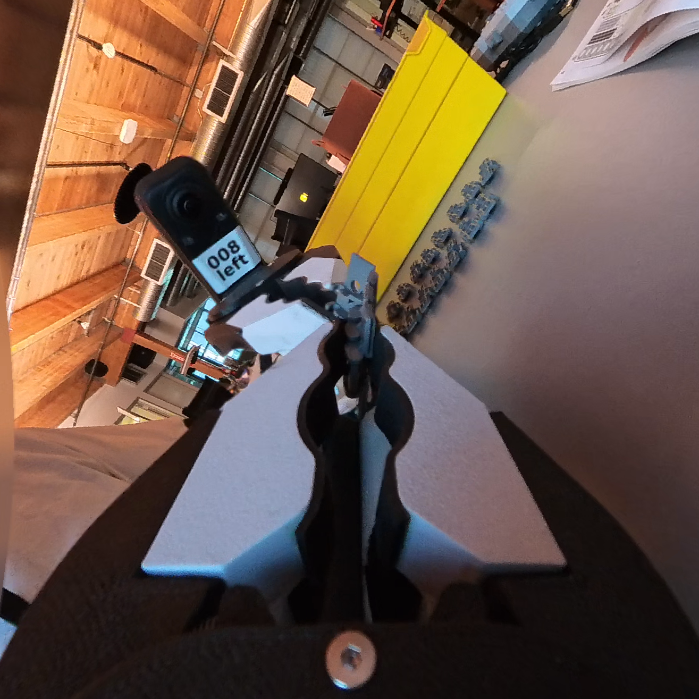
Input: Depth to the surface at column 402, row 202, please. Answer in mm. Return JSON.
Output: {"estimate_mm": 453}
Input: closer one? the grey pinned beam at column 360, row 293 / the yellow bin at column 406, row 177
Return JSON.
Output: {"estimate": "grey pinned beam"}
Input: how far is the grey pinned beam at column 360, row 293 from the yellow bin at column 406, row 177 in real life
Answer in mm. Return JSON.
Output: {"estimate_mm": 344}
Input: The surface at column 436, row 680 is how far from the camera (mm)? Return JSON.
Output: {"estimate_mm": 47}
Input: I need the actual distance from the surface at column 402, row 202 to the surface at column 2, row 4, not the on-screen one. Answer in mm. Return JSON.
Output: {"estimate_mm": 3586}
Input: How much distance lies between the surface at column 236, row 312 and the surface at column 436, row 680, point to point (mm)? Return JSON.
Output: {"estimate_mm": 224}
Input: Out of the surface at column 236, row 312 and the surface at column 316, row 670, which is closer in? Return JSON.
Output: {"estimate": "surface at column 316, row 670"}
Input: whether the surface at column 150, row 36 is farther from the viewer than the surface at column 251, row 529
Return JSON.
Output: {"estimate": true}
